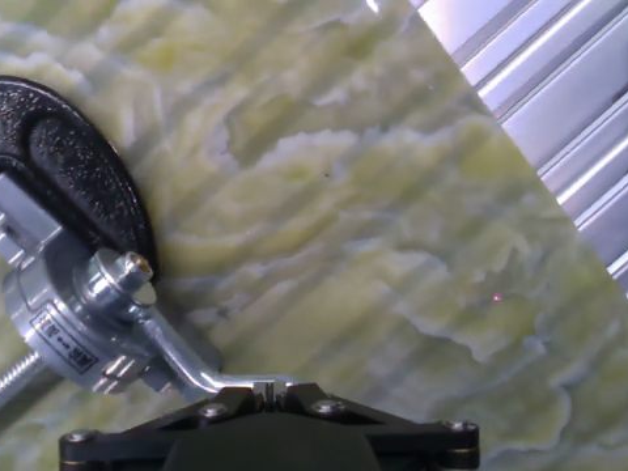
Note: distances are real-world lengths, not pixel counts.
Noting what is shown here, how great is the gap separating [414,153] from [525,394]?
6.50 inches

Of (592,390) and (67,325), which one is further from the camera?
(592,390)

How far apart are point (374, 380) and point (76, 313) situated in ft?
0.611

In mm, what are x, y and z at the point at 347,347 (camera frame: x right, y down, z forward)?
(19, 65, 346)

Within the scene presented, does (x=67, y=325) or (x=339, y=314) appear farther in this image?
(x=339, y=314)

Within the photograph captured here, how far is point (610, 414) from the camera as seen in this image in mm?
383

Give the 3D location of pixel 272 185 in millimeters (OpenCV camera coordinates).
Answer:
(-22, -27, 319)

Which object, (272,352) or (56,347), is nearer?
(56,347)

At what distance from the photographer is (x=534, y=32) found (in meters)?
0.328

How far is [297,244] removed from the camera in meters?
0.329

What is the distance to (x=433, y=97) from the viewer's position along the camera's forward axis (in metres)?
0.324

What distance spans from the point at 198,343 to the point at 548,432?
0.738 feet

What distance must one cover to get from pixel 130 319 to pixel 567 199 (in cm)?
25.2

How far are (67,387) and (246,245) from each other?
0.128m

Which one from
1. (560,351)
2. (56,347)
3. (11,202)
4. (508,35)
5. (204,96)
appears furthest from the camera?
(560,351)

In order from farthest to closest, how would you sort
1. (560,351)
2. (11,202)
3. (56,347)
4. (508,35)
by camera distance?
1. (560,351)
2. (508,35)
3. (11,202)
4. (56,347)

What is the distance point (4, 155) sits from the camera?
27.8 cm

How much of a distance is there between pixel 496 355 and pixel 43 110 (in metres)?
0.286

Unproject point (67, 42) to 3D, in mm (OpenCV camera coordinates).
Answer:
(-122, -96, 288)

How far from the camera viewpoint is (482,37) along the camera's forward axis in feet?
1.061

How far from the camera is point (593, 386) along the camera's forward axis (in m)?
0.377

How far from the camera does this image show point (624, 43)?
338mm

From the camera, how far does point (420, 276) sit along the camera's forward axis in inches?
13.55
